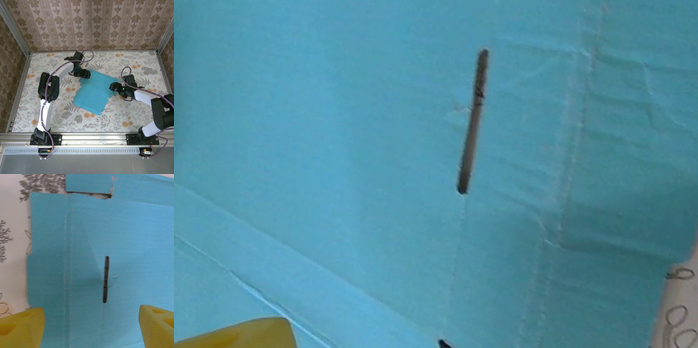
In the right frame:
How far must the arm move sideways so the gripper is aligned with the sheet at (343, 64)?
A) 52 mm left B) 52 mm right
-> A
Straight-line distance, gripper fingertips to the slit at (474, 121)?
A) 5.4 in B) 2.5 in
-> B
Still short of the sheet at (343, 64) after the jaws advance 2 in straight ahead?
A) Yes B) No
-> A
